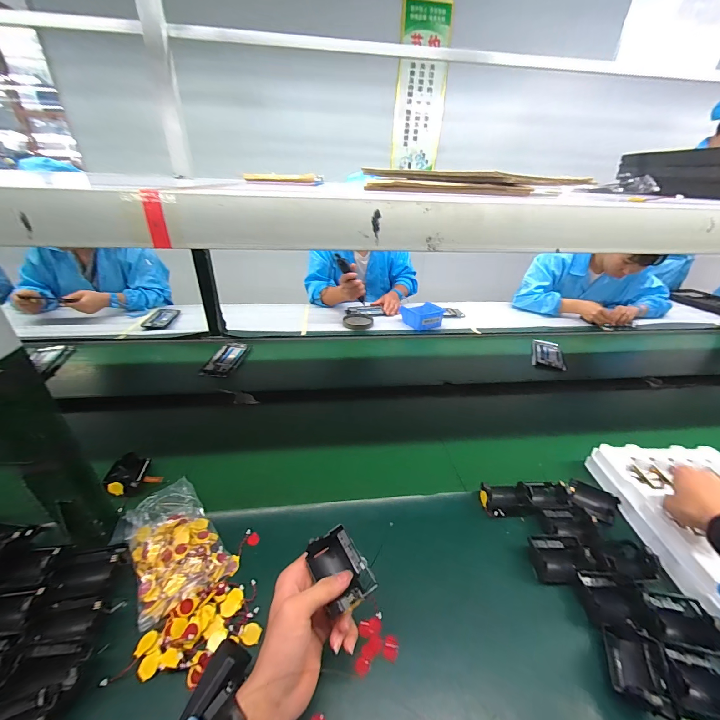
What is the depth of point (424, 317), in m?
1.18
